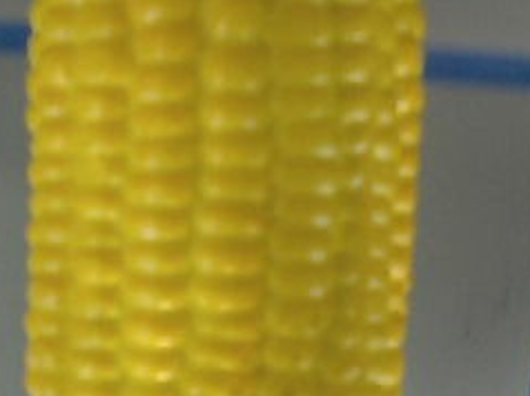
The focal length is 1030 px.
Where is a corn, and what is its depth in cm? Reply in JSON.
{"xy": [226, 47], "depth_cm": 12.4}
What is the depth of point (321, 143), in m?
0.126
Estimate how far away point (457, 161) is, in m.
0.311
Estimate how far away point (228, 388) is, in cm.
12.9
